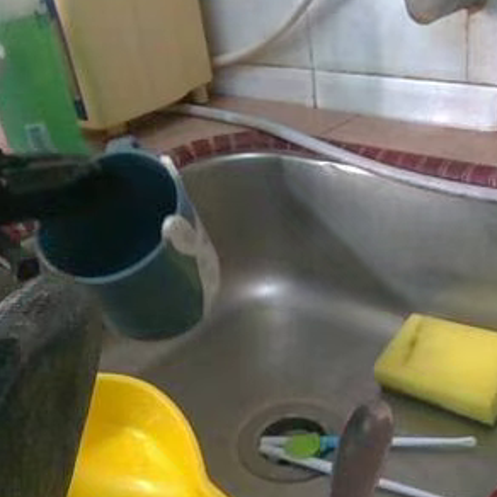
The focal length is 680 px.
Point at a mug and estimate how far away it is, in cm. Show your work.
Position in the image: (160, 274)
Endpoints: (88, 194), (209, 306)
Size in pixels = √((209 − 88)² + (306 − 194)²) = 165 px
Actual size ≈ 9.1 cm
Depth = focal length × actual size / size in pixels = 680 × 9.1 / 165 = 37.5 cm
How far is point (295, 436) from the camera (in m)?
0.509
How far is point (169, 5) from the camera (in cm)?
64.9
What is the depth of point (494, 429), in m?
0.477
